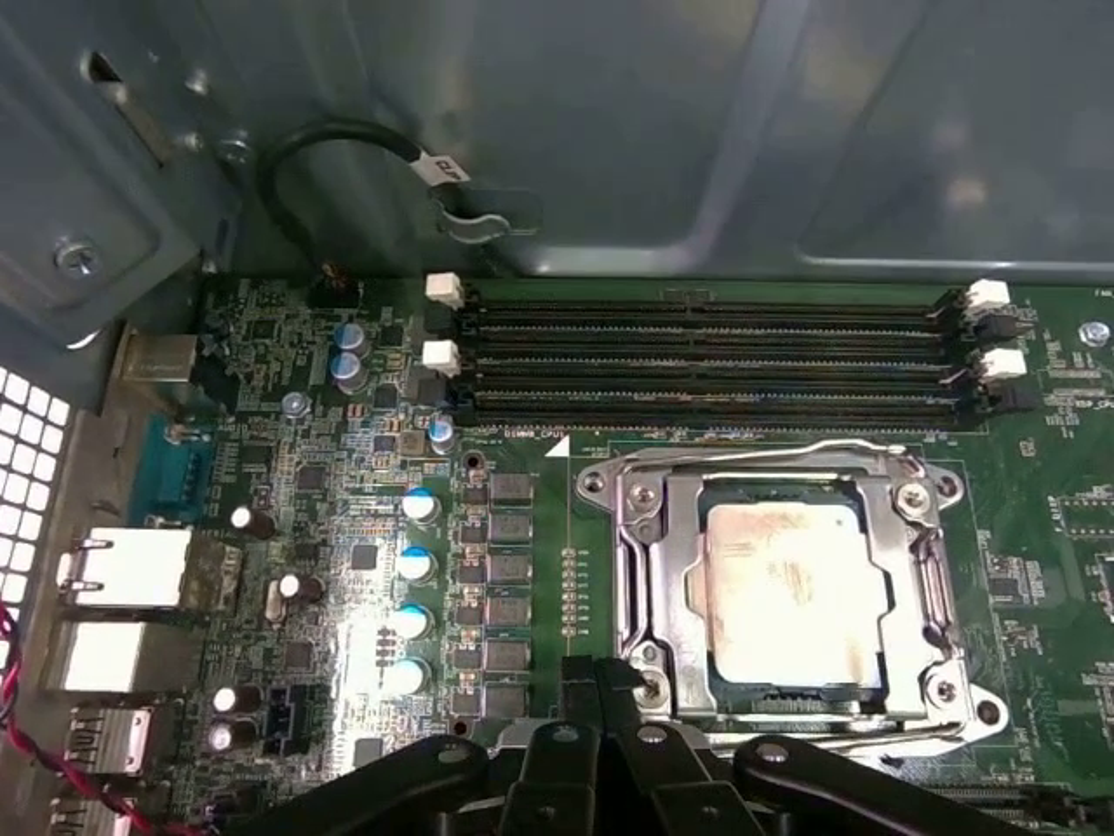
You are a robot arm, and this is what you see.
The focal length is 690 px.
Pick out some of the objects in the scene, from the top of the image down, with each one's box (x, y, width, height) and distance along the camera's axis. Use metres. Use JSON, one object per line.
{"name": "black cable", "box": [256, 118, 256, 157], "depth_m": 0.177}
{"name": "green motherboard", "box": [174, 279, 940, 536], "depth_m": 0.174}
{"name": "black RAM slot", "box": [466, 301, 470, 30], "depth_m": 0.197}
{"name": "cylindrical capacitor", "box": [334, 322, 35, 37], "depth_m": 0.189}
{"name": "cylindrical capacitor", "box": [331, 352, 38, 43], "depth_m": 0.185}
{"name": "black RAM slot", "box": [473, 357, 479, 31], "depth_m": 0.193}
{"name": "cylindrical capacitor", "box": [280, 392, 32, 29], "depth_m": 0.189}
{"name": "black RAM slot", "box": [461, 399, 507, 31], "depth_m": 0.189}
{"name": "cylindrical capacitor", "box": [426, 415, 32, 40], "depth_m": 0.180}
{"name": "cylindrical capacitor", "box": [400, 488, 40, 38], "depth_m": 0.173}
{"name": "cylindrical capacitor", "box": [230, 505, 47, 35], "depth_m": 0.171}
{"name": "cylindrical capacitor", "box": [395, 545, 42, 38], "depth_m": 0.168}
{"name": "cylindrical capacitor", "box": [278, 573, 46, 30], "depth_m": 0.166}
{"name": "cylindrical capacitor", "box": [390, 603, 45, 38], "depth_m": 0.164}
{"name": "cylindrical capacitor", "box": [385, 657, 47, 40], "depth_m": 0.161}
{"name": "cylindrical capacitor", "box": [212, 684, 51, 28], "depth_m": 0.157}
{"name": "cylindrical capacitor", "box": [207, 719, 51, 33], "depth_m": 0.152}

